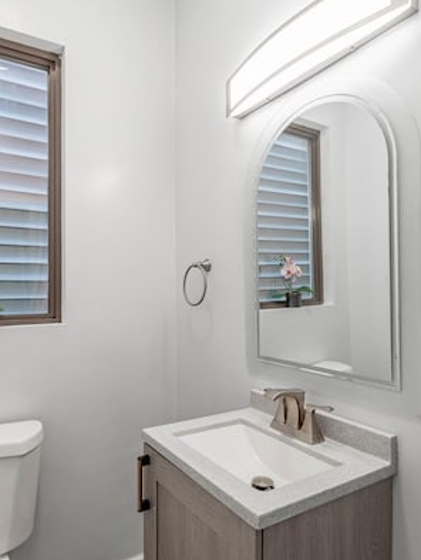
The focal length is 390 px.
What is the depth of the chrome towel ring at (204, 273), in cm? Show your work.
Edge pixels: (199, 260), (191, 307)
Physical size ≈ 19.4 cm
Apparent size = √((199 - 191)² + (307 - 260)²) = 48 px
Depth = focal length × physical size / apparent size = 390 × 19.4 / 48 = 157.6 cm
